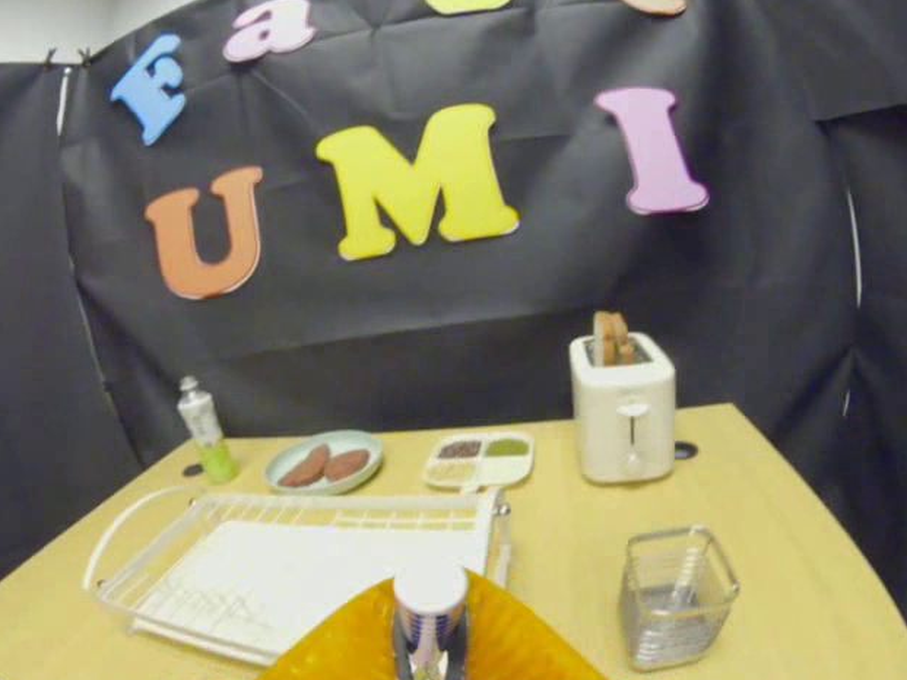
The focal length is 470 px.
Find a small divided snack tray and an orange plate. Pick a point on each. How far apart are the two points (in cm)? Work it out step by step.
Small divided snack tray: at (479, 458), depth ≈ 69.6 cm
Orange plate: at (525, 657), depth ≈ 8.7 cm
Gap across the image ≈ 6.9 cm
Depth gap = 69.6 − 8.7 = 60.9 cm
Distance = √(gap across the image² + depth gap²) = √(6.9² + 60.9²) = 61.3 cm
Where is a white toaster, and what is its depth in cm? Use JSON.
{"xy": [622, 406], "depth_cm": 53.6}
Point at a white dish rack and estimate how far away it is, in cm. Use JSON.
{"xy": [241, 572], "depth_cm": 47.6}
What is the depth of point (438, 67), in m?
0.708
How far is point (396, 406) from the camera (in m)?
0.945
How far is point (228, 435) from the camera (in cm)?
102.3
